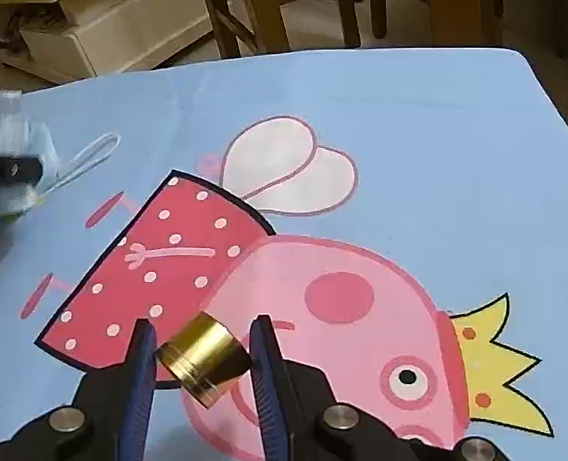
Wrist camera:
the spot at (142, 399) vs the spot at (487, 89) farther: The spot at (487, 89)
the spot at (30, 299) / the spot at (369, 280) distance: 17.4 cm
range to the spot at (207, 332): 11.6 cm
greater camera distance (the spot at (63, 395), the spot at (30, 299)): The spot at (30, 299)
